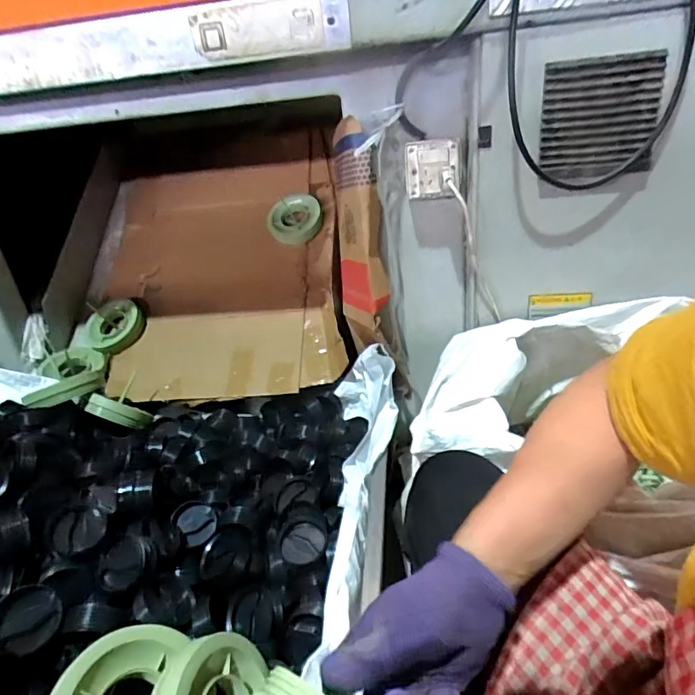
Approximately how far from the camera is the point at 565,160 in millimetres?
682

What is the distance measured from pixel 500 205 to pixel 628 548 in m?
0.488

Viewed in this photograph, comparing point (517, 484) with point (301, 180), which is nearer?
point (517, 484)

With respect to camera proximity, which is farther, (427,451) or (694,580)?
(427,451)

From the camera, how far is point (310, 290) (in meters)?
1.086

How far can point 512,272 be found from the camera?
0.783 metres

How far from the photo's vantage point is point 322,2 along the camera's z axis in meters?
0.647

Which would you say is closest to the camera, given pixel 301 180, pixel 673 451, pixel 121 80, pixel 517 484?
pixel 673 451

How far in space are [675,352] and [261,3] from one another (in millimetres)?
624

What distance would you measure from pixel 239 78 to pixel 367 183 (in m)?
0.240

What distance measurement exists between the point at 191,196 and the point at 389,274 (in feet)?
2.215

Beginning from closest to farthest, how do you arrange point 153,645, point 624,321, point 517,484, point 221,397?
point 517,484 → point 153,645 → point 624,321 → point 221,397

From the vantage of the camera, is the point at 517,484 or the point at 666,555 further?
the point at 666,555

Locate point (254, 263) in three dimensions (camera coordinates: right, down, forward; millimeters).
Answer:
(-213, -192, 1098)

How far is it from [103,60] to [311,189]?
0.616 metres

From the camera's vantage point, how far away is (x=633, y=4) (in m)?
0.595

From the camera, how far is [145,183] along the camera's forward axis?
1.218 metres

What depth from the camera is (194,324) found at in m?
1.039

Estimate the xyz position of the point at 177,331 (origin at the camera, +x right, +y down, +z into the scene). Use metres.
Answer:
(-0.361, -0.034, 1.022)

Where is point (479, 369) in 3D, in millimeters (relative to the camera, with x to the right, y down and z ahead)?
(172, 29, 629)

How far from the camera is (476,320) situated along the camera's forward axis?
2.820ft

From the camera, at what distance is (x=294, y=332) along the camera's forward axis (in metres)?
0.988

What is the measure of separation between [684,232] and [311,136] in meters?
0.941
